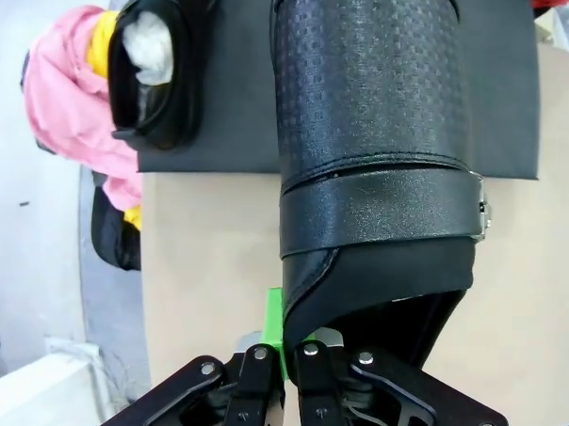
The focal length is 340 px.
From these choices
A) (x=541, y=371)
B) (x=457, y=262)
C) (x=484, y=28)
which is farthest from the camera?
(x=541, y=371)

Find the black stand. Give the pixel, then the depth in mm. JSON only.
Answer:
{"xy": [232, 126], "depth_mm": 330}

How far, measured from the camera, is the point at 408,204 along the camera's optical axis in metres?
0.099

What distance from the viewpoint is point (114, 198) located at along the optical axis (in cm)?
79.9

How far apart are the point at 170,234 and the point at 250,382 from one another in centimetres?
34.5

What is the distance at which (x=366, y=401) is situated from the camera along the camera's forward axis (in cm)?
9.4

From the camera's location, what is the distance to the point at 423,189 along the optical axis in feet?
0.326

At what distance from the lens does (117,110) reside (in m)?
0.253

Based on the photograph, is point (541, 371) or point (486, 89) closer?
point (486, 89)

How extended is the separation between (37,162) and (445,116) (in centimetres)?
194.3

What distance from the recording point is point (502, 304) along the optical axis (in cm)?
36.3

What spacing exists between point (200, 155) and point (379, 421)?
30.2cm

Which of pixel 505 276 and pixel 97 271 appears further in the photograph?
pixel 97 271

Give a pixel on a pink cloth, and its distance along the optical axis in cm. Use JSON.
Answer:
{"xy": [68, 89], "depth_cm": 60.0}

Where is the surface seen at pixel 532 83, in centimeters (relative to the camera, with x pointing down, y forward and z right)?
(-14.1, 27.9, 26.5)

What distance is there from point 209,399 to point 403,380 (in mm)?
59

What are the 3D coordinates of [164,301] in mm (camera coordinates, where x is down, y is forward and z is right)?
(113, 411, -154)

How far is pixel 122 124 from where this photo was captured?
0.833 feet

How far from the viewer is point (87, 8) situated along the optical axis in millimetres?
576
